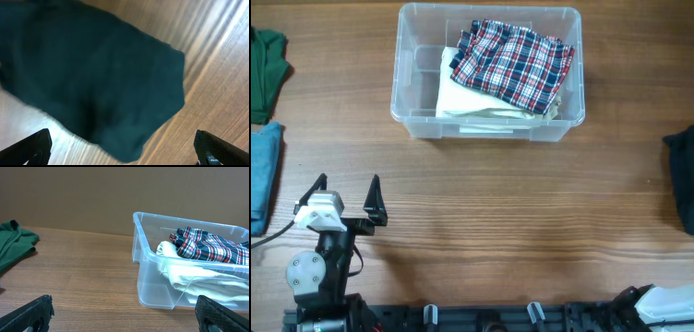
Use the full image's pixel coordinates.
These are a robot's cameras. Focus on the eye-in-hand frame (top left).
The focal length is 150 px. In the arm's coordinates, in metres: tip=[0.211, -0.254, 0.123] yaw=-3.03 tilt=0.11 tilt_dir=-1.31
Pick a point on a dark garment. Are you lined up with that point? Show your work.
Dark garment: pixel (86, 69)
Where the gripper would land: (127, 90)
Offset right in the picture ≈ -0.046 m
Offset up in the picture ≈ 0.024 m
Picture right, in the arm's axes = (cos(yaw), sin(yaw)) = (cos(-3.03), sin(-3.03)) = (-0.994, -0.111)
Picture up, in the arm's axes = (-sin(yaw), cos(yaw)) = (0.111, -0.994)
Move = offset right × picture right + offset up × picture up = -0.046 × (-0.994, -0.111) + 0.024 × (0.111, -0.994) = (0.048, -0.019) m
Target = tip + move = (0.211, -0.254) + (0.048, -0.019) = (0.259, -0.273) m
Length of the move = √(0.048² + (-0.019)²) = 0.052 m
Lined up (within 0.02 m)? 0.052 ≥ 0.02, so no
